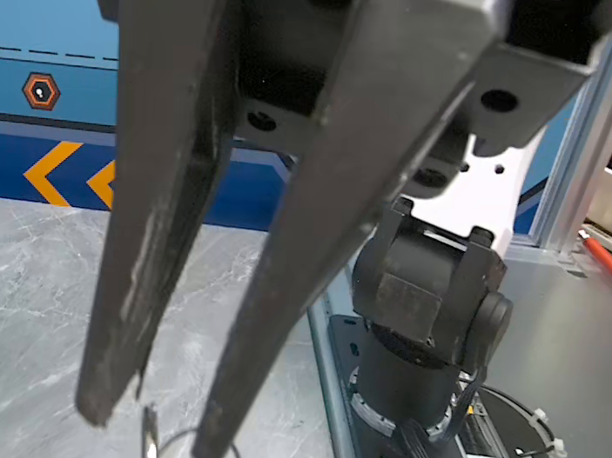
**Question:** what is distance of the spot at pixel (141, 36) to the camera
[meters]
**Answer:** approximately 0.092m

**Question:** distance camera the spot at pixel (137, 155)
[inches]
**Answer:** approximately 3.6in

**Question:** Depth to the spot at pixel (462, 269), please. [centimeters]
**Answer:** approximately 37.2cm

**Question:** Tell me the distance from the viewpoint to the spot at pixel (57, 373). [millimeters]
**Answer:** approximately 418mm

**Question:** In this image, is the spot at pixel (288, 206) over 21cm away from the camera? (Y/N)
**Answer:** N

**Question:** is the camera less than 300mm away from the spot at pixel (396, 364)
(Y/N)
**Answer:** N

